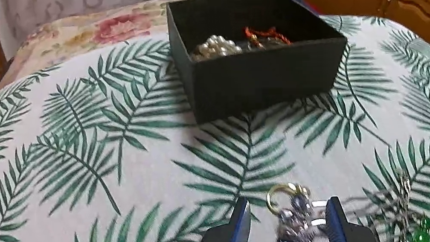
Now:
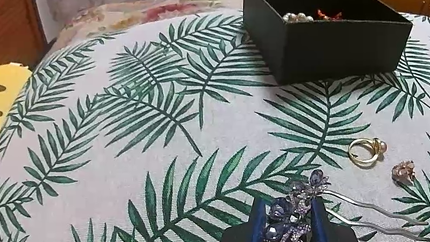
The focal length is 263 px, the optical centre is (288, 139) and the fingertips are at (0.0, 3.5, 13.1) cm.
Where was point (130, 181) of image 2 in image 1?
[62, 241]
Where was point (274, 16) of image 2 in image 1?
[184, 52]
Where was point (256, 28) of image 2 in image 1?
[177, 58]
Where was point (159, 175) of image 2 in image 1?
[84, 236]
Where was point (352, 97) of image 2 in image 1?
[277, 131]
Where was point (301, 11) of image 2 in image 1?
[224, 35]
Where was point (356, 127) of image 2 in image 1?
[278, 169]
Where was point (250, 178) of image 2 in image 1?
[164, 237]
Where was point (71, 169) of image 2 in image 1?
[14, 228]
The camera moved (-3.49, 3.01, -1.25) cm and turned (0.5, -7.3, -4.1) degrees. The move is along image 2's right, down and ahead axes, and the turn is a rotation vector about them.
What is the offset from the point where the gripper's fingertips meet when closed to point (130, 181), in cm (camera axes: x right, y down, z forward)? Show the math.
Match in image 1: (62, 241)
Lens distortion: too large to triangulate
Depth by eye: about 13.8 cm
Right of the camera: about -9.7 cm
Down from the camera: about 2.5 cm
From the fingertips = (right, down, depth) - fingertips = (-9.7, 2.5, 13.8) - (0.0, 3.5, 13.1) = (-9.7, -1.0, 0.7) cm
Is that point where the fingertips would close? no
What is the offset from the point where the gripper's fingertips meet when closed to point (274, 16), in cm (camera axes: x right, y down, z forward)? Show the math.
Match in image 1: (184, 52)
Lens distortion: too large to triangulate
Depth by eye: about 18.3 cm
Right of the camera: about -1.1 cm
Down from the camera: about -9.3 cm
From the fingertips = (right, down, depth) - fingertips = (-1.1, -9.3, 18.3) - (0.0, 3.5, 13.1) = (-1.1, -12.8, 5.2) cm
Is that point where the fingertips would close? no
